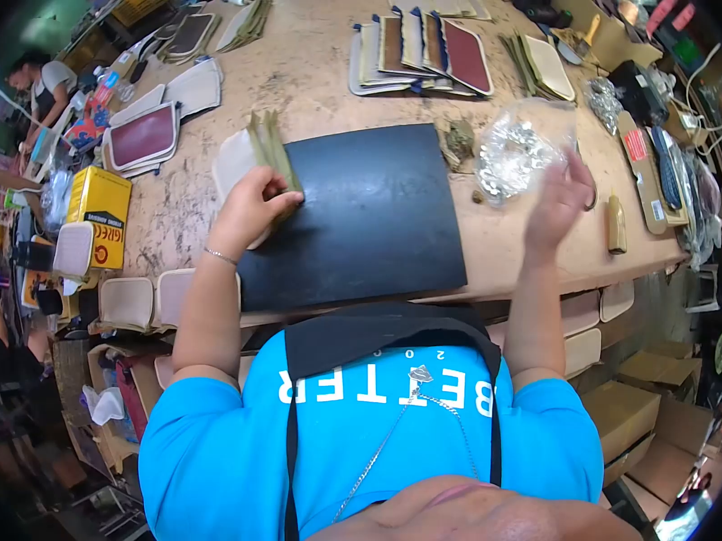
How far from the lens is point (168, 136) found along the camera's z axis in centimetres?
47.7

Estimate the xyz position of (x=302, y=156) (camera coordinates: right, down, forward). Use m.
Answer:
(-0.102, -0.199, 0.451)

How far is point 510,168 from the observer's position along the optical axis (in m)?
0.446

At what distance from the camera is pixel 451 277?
43.0 cm

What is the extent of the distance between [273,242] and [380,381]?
30.1cm

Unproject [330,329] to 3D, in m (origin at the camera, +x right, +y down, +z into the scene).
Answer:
(-0.033, 0.064, 0.297)

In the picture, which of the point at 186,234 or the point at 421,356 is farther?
the point at 186,234

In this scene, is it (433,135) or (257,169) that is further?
(433,135)

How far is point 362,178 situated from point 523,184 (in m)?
0.272

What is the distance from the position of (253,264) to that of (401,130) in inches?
13.72

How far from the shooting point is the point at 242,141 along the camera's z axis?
1.405 ft

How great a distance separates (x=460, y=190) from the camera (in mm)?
456

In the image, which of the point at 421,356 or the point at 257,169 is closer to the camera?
the point at 421,356

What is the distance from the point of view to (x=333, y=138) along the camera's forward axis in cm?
45.1

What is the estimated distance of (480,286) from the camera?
0.439 m

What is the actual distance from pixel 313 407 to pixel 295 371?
44mm

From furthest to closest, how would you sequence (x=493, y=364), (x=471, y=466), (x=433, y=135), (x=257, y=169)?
1. (x=433, y=135)
2. (x=257, y=169)
3. (x=493, y=364)
4. (x=471, y=466)

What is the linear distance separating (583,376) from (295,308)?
1549 millimetres

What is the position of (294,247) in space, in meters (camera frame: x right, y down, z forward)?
(-0.110, -0.038, 0.448)

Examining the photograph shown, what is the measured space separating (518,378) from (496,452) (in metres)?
0.181

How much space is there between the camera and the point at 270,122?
460 mm

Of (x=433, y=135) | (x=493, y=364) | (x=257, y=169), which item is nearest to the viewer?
(x=493, y=364)

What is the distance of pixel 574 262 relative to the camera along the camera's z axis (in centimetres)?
43.9
